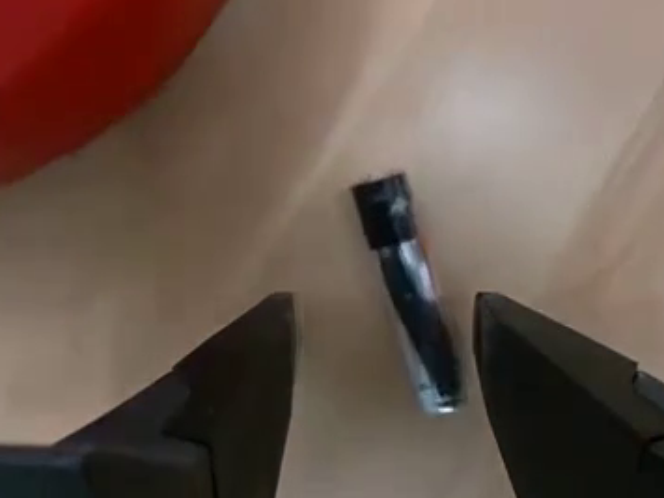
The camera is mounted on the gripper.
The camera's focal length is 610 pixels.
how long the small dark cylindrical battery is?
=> 4.5 cm
